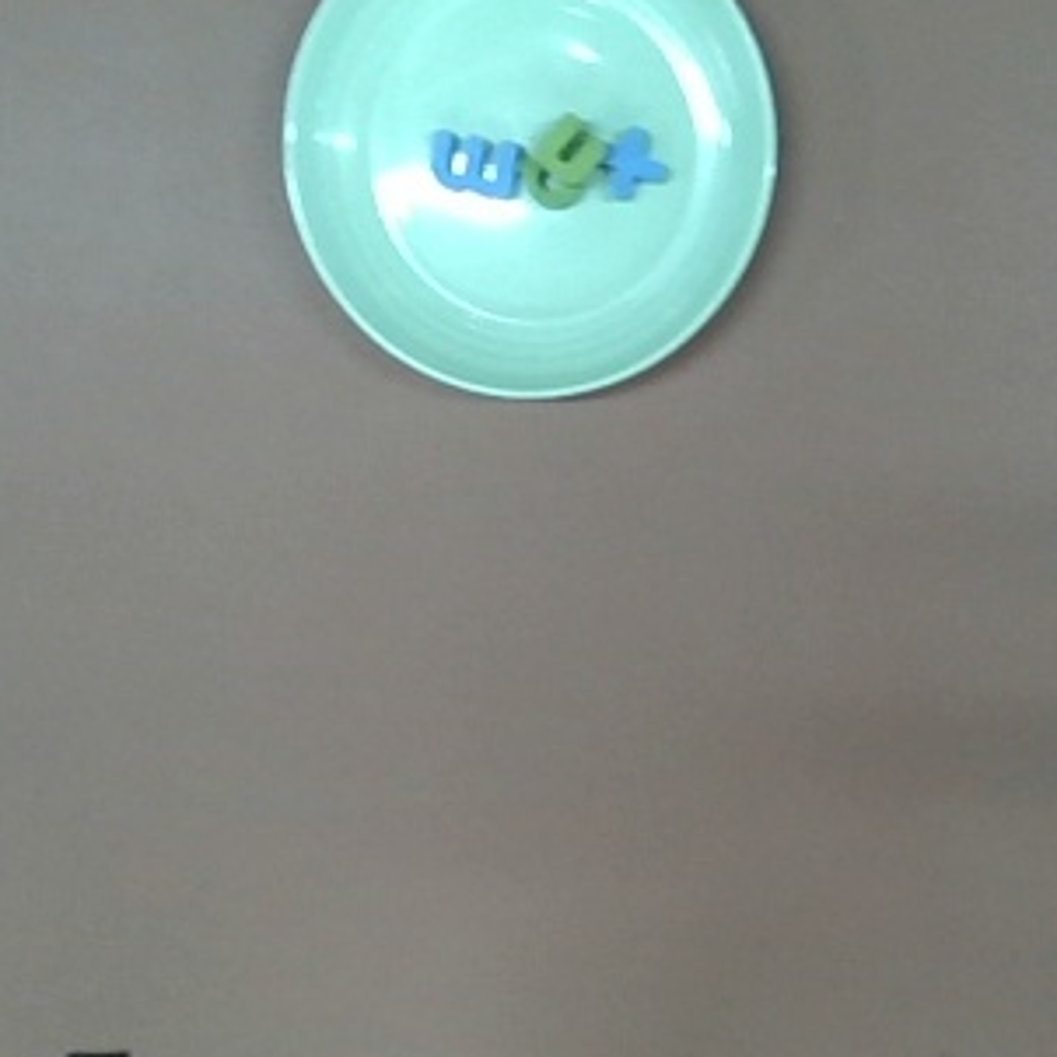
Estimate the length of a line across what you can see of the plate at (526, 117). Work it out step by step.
Real size ≈ 19.9 cm
Edge pixels: (285, 141), (775, 141)
Size in the image = 775 - 285 = 490 px
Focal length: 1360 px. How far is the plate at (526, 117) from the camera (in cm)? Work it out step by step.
Depth = focal length · real size / size in the image = 1360 · 19.9 / 490 = 55.2 cm
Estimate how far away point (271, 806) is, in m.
0.638
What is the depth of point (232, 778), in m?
0.637
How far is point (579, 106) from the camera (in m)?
0.564
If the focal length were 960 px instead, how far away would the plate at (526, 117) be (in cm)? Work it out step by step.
Depth = focal length · real size / size in the image = 960 · 19.9 / 490 = 39.0 cm
